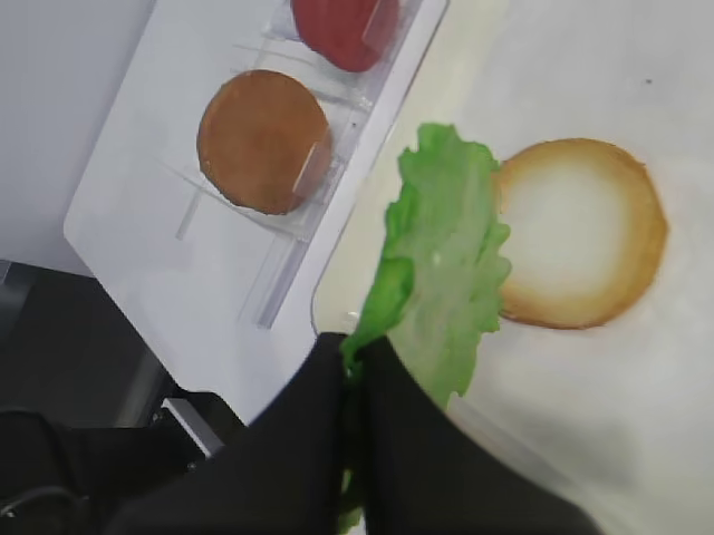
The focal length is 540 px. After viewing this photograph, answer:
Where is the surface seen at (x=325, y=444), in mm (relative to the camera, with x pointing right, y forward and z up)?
(-5, 75, -26)

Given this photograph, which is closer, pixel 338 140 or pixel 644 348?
pixel 644 348

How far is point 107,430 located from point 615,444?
387mm

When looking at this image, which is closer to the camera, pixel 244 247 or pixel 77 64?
pixel 244 247

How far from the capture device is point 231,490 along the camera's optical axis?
0.198 ft

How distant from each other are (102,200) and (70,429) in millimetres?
322

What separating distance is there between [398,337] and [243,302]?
317 millimetres

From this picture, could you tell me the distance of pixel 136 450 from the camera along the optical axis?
44.0 cm

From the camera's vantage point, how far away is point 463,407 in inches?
11.22

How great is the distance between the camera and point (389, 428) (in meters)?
0.079

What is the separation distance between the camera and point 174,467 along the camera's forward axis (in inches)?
17.51

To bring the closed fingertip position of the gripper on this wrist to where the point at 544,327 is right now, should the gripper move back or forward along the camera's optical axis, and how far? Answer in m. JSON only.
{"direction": "forward", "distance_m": 0.138}

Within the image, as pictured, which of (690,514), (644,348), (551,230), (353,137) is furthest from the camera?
(353,137)

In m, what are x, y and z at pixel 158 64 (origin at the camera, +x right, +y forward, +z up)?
(-0.238, 0.649, 0.221)

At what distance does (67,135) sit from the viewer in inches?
27.83

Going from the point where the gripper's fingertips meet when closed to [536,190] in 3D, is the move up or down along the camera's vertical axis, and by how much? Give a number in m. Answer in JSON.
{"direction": "up", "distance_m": 0.055}

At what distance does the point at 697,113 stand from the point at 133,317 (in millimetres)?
497

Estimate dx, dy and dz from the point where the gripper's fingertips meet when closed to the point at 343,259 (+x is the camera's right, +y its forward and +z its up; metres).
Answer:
(-0.010, 0.222, 0.020)

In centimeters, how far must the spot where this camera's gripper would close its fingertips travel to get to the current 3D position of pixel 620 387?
16.6

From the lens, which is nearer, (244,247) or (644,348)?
(644,348)

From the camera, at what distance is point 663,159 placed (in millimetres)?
250

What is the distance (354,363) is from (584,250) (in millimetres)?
173

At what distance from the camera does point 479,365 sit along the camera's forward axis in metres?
0.285

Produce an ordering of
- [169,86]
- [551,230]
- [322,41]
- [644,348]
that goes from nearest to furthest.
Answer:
[644,348] → [551,230] → [322,41] → [169,86]

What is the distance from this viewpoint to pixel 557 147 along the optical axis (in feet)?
0.880

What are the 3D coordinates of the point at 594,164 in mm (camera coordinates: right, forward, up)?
(108, 254, 40)

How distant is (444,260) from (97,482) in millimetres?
362
